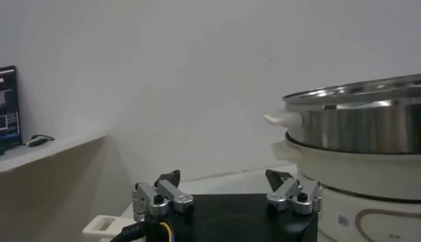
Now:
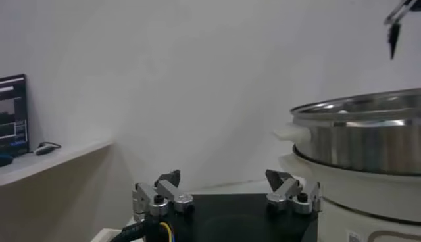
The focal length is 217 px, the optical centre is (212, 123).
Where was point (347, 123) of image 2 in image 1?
[337, 106]
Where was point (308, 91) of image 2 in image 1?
[301, 81]
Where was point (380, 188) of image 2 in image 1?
[368, 168]
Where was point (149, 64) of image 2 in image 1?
[142, 55]
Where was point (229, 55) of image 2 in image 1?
[223, 46]
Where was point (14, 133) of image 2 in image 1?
[6, 126]
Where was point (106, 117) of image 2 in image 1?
[99, 109]
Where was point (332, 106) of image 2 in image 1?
[324, 94]
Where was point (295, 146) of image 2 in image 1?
[287, 132]
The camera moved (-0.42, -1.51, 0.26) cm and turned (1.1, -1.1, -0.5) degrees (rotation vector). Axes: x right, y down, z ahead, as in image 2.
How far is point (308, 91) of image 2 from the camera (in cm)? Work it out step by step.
Same point in image 1: (301, 81)
Lens distortion: small
Corrected for the turn = (301, 81) rotated by (-1.1, 1.1, 0.5) degrees = (306, 86)
Shift in y = 86 - 91 = -5 px, too small to triangulate
Estimated depth ~ 63.6 cm
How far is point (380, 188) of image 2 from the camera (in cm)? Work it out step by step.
Same point in image 1: (368, 168)
Lens distortion: small
Corrected for the turn = (368, 168) rotated by (-1.1, 1.1, 0.5) degrees = (375, 174)
Shift in y = 174 - 188 = -14 px
Pixels from centre = 174 - 123 = 51 px
Depth = (focal length * move down - pixels from centre * move ahead) / shift = (217 * (-1.51) - 51 * 0.26) / (-14) = (-327.67 - 13.26) / (-14) = -340.93 / (-14) = 24.4 cm
